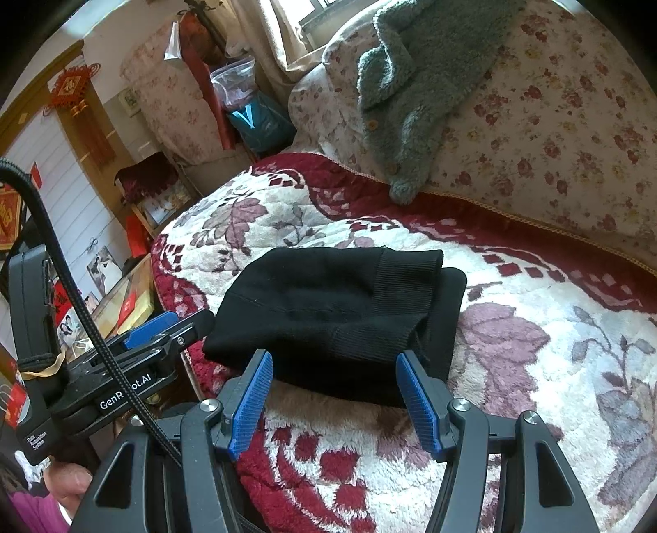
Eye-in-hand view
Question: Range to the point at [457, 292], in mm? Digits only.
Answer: 196

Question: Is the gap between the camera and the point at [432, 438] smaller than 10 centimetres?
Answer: Yes

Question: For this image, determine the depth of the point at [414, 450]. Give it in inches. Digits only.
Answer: 5.9

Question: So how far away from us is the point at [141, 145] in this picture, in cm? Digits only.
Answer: 112.3

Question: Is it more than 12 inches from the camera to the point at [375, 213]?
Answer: Yes

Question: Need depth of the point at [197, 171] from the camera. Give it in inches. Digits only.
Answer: 48.8

